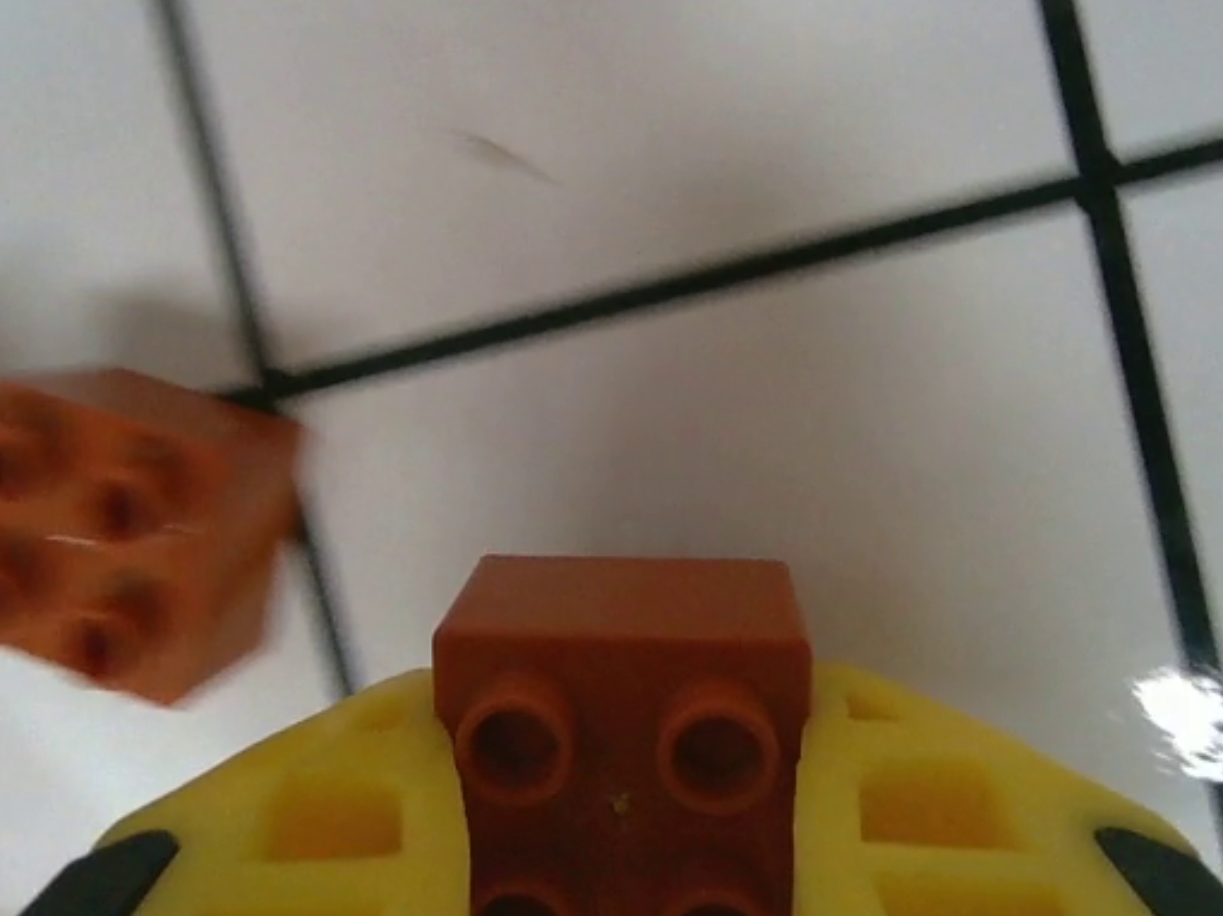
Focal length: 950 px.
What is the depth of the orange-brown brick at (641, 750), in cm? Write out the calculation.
Actual size: about 2.7 cm
Edge pixels: (454, 750), (799, 750)
Size in pixels = 799 - 454 = 345 px
Distance = focal length * actual size / size in pixels = 950 * 2.7 / 345 = 7.4 cm
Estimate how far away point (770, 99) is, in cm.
10.4
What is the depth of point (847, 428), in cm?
10.6
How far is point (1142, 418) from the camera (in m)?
0.099
